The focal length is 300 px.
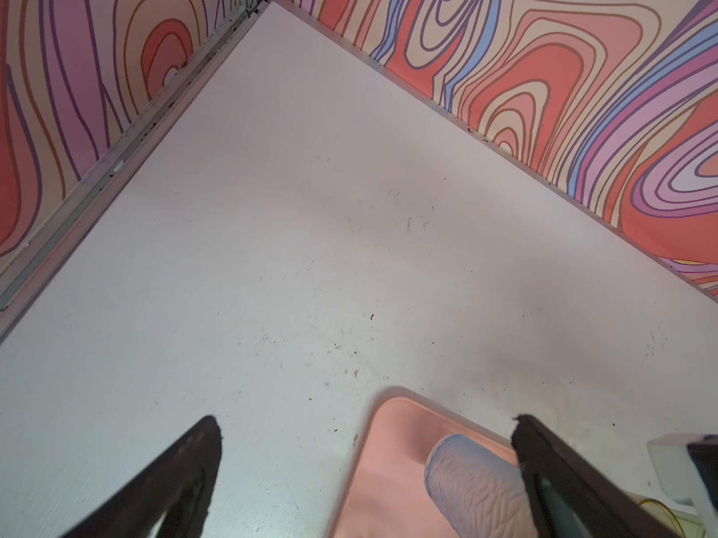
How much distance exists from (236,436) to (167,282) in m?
0.160

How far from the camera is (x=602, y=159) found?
50.1 centimetres

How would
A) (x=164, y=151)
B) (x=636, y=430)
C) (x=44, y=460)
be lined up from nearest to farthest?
1. (x=44, y=460)
2. (x=164, y=151)
3. (x=636, y=430)

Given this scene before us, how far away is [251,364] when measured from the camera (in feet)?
1.050

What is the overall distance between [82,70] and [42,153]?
8.4 centimetres

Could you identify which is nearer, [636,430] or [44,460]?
[44,460]

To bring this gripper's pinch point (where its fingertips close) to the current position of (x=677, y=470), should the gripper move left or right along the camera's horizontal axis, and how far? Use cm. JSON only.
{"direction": "right", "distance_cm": 17.8}

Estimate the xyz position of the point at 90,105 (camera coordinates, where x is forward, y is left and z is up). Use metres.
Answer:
(0.322, 0.281, 0.160)

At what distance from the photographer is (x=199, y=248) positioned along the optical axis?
1.089ft

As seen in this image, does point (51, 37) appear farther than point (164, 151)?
No

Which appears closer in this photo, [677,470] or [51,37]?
[677,470]

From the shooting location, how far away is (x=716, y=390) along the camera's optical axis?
0.546 meters

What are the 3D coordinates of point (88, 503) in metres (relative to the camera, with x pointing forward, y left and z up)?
(0.259, 0.223, -0.181)

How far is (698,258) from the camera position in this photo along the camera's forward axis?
58.9 cm

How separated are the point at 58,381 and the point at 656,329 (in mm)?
847

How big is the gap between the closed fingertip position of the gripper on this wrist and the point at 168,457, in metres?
0.053

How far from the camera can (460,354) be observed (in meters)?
0.398

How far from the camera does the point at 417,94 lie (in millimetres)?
513

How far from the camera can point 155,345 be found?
29.9 cm

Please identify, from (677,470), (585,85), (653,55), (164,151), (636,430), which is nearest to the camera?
(677,470)

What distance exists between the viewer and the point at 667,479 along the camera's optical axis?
17.1cm

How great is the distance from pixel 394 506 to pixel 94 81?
518 mm

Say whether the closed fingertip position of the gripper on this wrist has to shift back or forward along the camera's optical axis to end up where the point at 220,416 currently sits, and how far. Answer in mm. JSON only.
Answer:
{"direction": "forward", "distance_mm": 206}

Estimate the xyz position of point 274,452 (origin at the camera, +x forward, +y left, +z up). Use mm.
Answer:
(307, 84, -171)

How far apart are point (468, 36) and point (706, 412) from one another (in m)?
0.726

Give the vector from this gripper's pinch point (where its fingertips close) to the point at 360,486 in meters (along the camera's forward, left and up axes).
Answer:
(0.225, 0.000, -0.163)

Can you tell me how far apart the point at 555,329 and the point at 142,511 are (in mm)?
529
